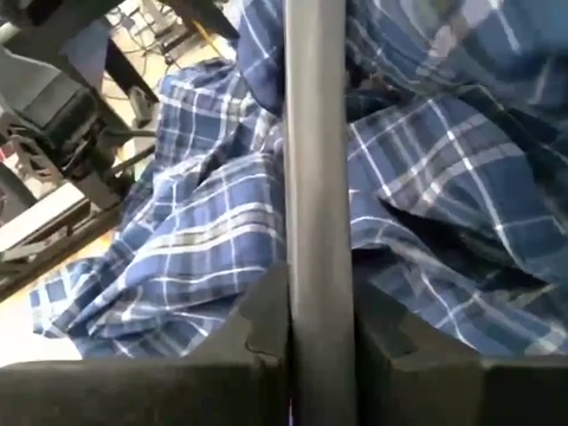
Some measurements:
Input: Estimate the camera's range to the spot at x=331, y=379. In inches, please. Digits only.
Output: 2.9
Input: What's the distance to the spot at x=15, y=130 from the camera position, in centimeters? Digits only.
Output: 34.4
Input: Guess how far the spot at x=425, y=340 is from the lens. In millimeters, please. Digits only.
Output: 64
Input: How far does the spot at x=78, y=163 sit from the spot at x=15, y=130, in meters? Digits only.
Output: 0.065
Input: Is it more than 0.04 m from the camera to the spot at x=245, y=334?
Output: Yes
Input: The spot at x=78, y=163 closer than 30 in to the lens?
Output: Yes
